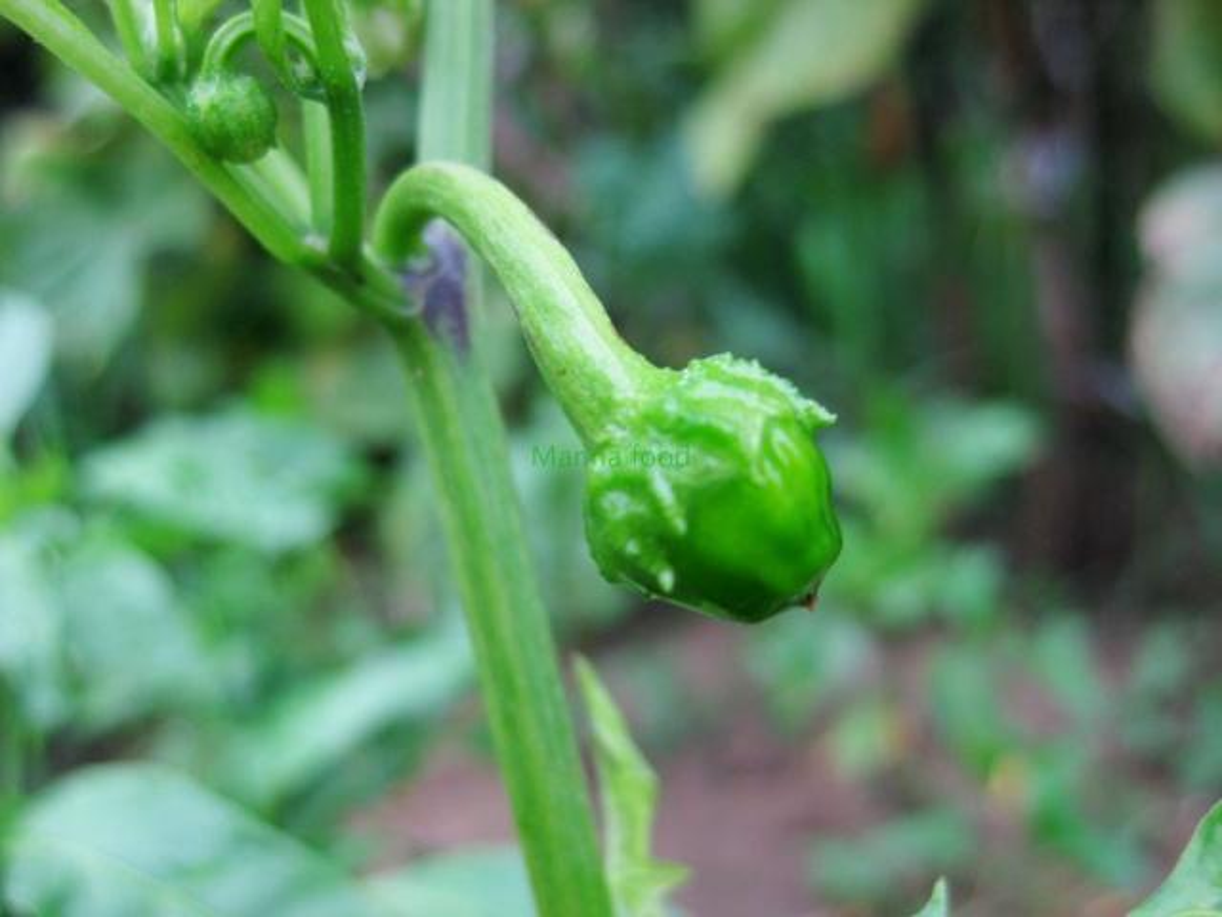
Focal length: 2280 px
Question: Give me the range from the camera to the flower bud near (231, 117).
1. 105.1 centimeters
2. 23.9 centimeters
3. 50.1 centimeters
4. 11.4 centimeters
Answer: 4. 11.4 centimeters

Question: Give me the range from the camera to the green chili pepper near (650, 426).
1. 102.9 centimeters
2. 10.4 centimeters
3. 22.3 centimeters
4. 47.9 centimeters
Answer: 2. 10.4 centimeters

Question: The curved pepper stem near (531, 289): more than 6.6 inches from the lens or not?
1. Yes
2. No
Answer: 2. No

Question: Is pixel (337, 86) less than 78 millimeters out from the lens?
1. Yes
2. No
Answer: 2. No

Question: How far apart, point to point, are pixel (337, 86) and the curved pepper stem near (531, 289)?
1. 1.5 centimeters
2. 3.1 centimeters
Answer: 1. 1.5 centimeters

